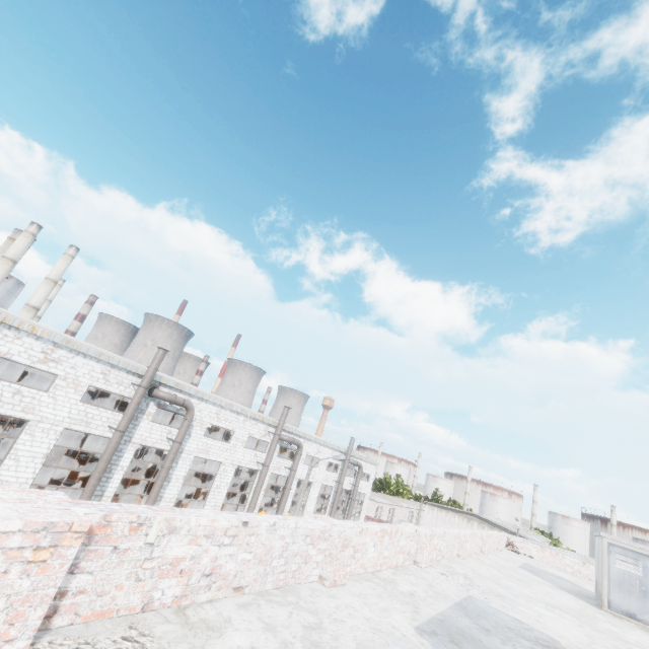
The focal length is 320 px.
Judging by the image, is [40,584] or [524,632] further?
[524,632]

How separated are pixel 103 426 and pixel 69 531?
70.5 feet

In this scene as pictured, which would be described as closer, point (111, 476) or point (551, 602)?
point (551, 602)

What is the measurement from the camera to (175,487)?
23.6 metres

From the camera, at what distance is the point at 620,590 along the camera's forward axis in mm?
10703

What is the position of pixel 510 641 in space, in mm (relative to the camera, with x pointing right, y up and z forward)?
(3062, -5215, 5340)

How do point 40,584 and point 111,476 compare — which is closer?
point 40,584

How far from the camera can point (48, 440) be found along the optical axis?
58.1 ft

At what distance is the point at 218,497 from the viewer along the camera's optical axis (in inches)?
1041

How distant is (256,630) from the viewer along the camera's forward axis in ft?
10.9

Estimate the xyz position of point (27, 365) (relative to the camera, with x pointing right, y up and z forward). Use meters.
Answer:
(-15.58, -2.16, 17.05)

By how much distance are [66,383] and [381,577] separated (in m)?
19.8

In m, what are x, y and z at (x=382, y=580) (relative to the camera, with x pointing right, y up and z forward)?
(1.12, -4.90, 6.21)

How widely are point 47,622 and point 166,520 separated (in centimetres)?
96

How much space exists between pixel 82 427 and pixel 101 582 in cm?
2071

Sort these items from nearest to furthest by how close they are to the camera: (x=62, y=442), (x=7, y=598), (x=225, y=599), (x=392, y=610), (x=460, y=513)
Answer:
(x=7, y=598) → (x=225, y=599) → (x=392, y=610) → (x=62, y=442) → (x=460, y=513)

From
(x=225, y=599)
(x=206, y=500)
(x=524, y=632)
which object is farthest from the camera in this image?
(x=206, y=500)

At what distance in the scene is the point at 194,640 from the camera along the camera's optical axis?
286 centimetres

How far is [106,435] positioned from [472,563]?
2050 centimetres

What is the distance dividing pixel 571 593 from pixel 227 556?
15.0 metres

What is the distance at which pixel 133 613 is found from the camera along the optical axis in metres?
2.92

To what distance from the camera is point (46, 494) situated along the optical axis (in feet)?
8.90

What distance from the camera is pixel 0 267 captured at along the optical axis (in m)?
59.6
